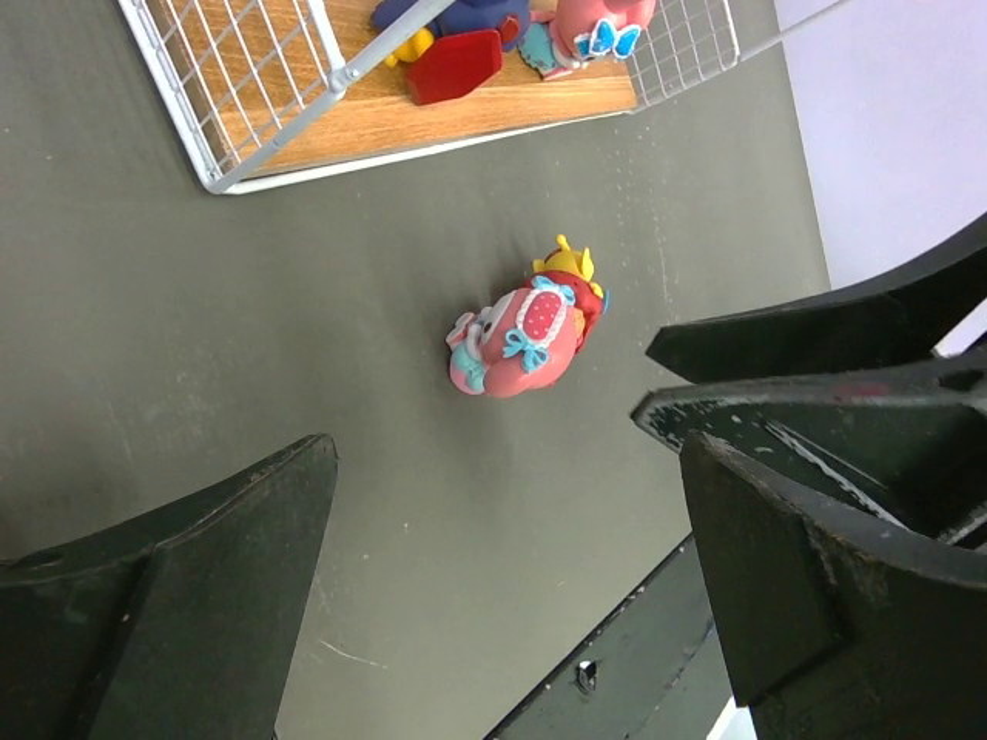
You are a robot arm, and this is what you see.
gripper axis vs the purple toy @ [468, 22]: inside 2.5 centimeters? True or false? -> False.
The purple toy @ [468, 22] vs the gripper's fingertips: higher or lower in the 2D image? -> Higher.
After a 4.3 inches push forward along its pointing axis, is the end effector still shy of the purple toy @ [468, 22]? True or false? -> True.
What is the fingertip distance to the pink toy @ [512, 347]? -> 0.085 meters.
